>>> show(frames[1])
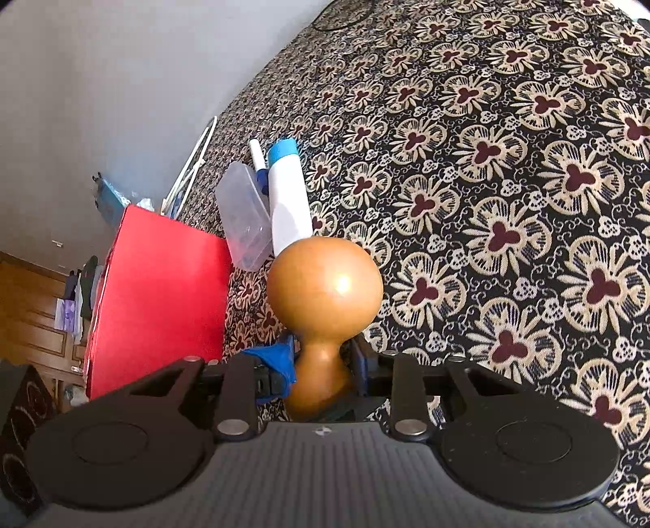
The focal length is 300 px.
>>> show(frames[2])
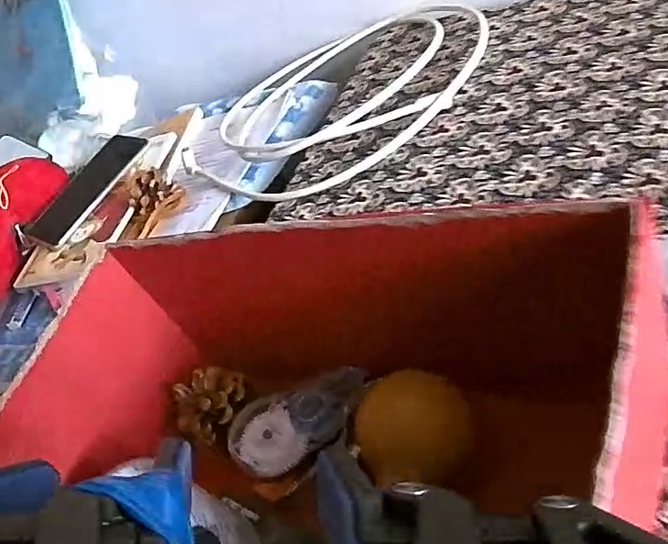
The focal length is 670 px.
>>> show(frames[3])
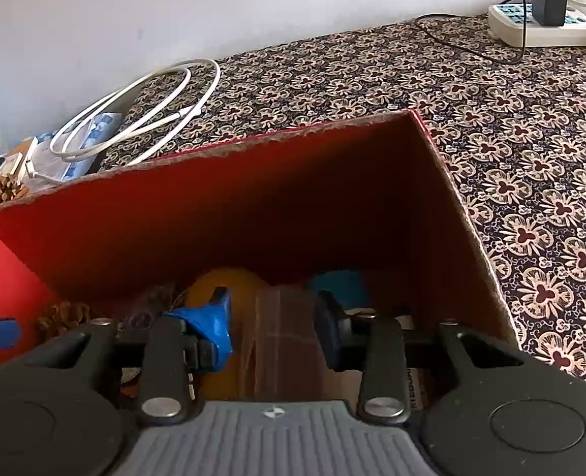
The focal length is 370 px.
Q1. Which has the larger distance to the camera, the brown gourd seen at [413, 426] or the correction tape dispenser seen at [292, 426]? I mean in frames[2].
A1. It's the correction tape dispenser.

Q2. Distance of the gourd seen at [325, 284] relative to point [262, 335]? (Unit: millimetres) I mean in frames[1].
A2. I get 151 mm.

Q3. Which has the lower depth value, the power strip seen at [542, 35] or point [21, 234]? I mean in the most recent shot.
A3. I'd say point [21, 234].

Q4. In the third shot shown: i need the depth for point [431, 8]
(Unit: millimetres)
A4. It's roughly 489 mm from the lens.

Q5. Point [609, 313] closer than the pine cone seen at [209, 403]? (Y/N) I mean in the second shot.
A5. Y

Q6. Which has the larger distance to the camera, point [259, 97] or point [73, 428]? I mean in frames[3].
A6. My answer is point [259, 97].

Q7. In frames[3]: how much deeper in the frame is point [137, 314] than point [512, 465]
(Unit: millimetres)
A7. 203 mm behind.

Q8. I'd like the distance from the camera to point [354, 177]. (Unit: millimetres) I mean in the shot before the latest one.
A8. Point [354, 177] sits about 533 mm away.

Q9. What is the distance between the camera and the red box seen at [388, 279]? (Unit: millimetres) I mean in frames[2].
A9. 301 mm.

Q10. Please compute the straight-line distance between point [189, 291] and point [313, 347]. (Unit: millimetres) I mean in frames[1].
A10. Close to 205 mm.

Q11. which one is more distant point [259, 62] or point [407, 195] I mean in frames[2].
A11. That would be point [259, 62].

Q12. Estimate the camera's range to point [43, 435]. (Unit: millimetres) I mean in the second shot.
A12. About 331 mm from the camera.

